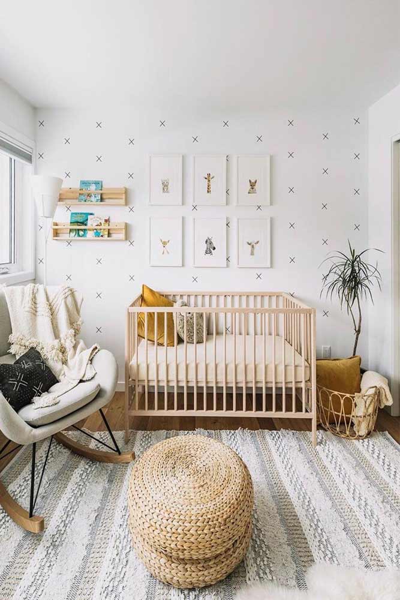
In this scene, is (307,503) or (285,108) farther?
(285,108)

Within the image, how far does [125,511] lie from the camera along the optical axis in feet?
5.59

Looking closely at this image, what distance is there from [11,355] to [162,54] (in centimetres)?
206

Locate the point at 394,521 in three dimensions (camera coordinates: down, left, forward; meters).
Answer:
(0.99, -0.87, 1.65)

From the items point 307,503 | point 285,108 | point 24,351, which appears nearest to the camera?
point 307,503

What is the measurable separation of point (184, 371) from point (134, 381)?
1.13 feet

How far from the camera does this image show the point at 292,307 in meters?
2.95

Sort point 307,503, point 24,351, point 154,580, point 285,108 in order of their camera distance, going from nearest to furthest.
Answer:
point 154,580, point 307,503, point 24,351, point 285,108

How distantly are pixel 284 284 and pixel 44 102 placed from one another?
2.48m

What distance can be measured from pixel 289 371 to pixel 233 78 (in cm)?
205

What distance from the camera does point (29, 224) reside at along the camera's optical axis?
317 cm

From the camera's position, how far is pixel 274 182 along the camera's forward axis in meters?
3.12

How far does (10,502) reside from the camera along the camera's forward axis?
169cm

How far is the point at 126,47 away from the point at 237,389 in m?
2.57

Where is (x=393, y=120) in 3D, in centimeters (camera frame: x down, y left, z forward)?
(-133, -143, 273)

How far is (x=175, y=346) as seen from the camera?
91.7 inches

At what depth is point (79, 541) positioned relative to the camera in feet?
5.02

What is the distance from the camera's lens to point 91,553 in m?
1.47

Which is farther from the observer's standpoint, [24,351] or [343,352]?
[343,352]

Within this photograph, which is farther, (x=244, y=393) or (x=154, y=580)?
(x=244, y=393)

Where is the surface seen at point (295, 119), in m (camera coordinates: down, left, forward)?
(-1.51, -0.80, 3.08)

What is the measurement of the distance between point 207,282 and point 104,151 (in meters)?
1.41

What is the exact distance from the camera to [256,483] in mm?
1922
